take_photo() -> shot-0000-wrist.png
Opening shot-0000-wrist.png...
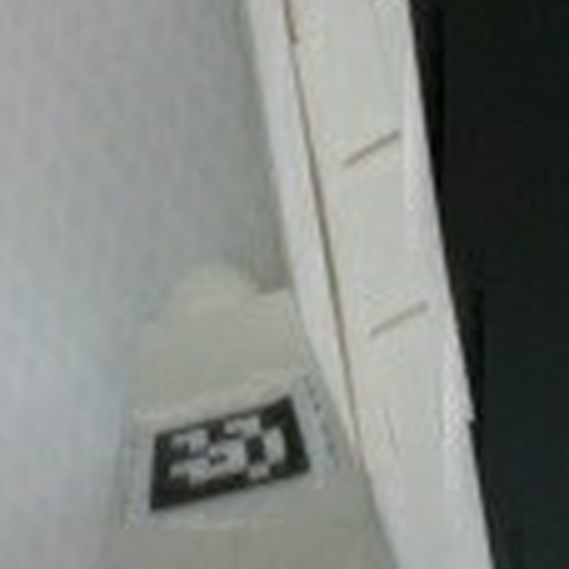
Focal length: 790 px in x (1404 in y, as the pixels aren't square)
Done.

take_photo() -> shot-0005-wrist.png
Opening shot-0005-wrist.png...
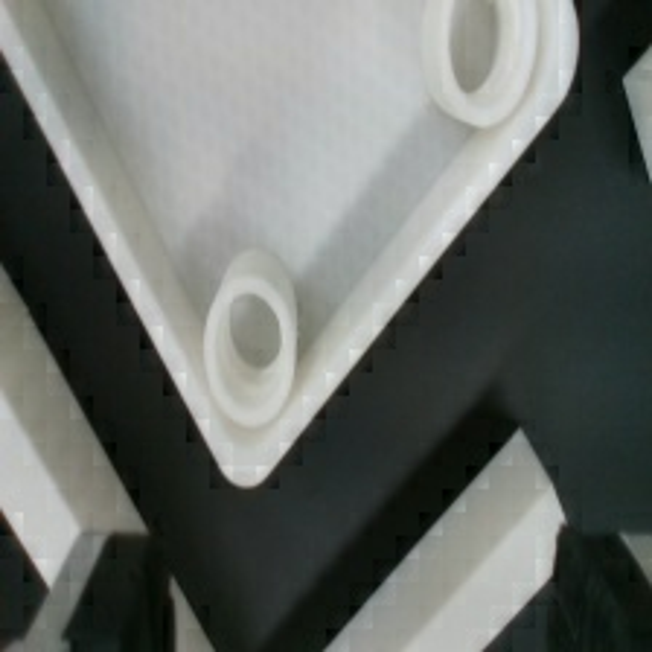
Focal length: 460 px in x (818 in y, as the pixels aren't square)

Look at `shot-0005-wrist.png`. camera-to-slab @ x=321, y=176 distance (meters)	0.18
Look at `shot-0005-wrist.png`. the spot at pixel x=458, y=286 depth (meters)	0.19
